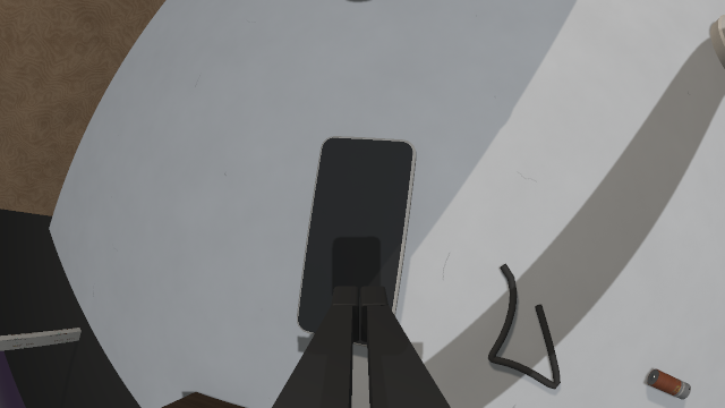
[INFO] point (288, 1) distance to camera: 293 mm.
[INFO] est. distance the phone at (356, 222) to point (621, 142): 219 mm.
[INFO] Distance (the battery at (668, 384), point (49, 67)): 807 mm.
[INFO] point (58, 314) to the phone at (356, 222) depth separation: 1338 mm.
